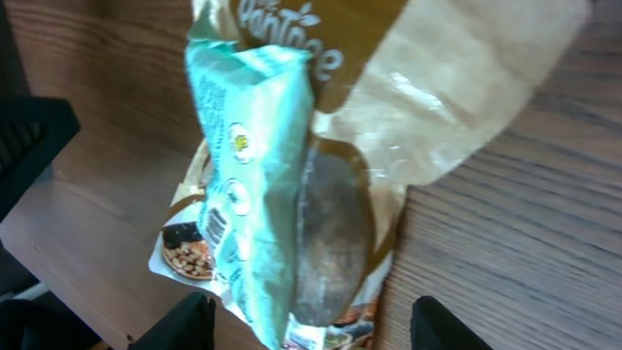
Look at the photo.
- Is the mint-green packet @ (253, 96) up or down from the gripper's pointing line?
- up
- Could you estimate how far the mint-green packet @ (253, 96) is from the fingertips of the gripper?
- about 2.4in
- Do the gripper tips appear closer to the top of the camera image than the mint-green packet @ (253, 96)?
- no
